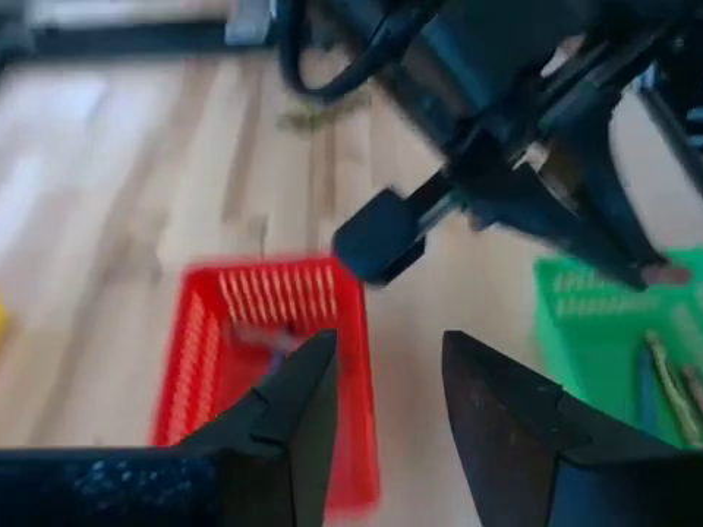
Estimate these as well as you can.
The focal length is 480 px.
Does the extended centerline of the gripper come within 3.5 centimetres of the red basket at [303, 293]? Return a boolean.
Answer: False
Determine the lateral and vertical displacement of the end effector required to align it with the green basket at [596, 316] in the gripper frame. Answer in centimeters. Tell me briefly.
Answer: Move 15.4 centimetres to the right and 8.2 centimetres down.
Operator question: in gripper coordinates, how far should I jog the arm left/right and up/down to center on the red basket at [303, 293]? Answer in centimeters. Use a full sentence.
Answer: Move the gripper 4.0 centimetres to the left and 6.9 centimetres down.
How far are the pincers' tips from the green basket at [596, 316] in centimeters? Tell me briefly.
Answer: 25.7 centimetres from the fingertips.
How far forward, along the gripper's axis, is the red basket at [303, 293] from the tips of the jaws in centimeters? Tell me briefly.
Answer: About 19.5 centimetres, forward only.
